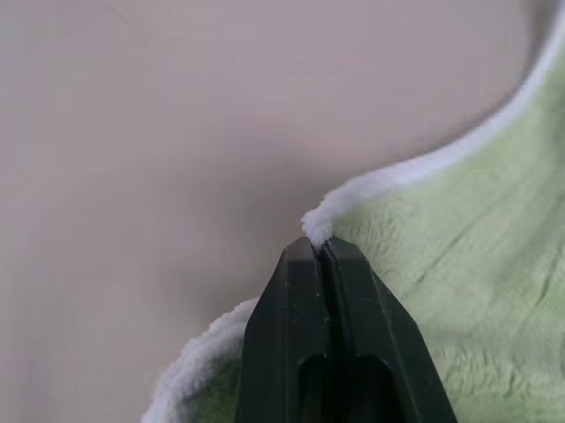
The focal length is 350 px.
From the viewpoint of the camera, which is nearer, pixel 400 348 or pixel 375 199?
pixel 400 348

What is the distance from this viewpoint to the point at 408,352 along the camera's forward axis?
59 mm

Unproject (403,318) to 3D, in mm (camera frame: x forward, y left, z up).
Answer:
(65, -23, -20)

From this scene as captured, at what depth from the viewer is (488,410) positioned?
8.2cm

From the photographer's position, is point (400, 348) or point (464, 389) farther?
point (464, 389)

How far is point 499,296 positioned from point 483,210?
30 mm

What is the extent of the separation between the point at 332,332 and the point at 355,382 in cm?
1.0

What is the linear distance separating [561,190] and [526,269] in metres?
0.040

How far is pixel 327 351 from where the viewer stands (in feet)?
0.197

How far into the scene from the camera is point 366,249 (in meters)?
0.100

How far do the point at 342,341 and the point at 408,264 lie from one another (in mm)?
49

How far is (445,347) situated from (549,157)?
93mm

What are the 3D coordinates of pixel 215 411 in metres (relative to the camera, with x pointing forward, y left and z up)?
(0.067, 0.013, -0.039)

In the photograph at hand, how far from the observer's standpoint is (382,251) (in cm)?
10.1

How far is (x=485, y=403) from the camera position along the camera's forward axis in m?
0.083

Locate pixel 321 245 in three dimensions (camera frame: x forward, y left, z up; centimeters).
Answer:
(8.6, -1.0, -0.8)

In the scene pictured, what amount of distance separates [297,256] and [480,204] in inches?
3.03

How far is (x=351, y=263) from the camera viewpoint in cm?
7.4

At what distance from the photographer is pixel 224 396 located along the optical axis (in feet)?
0.226

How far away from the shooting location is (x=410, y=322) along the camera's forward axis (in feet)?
0.211
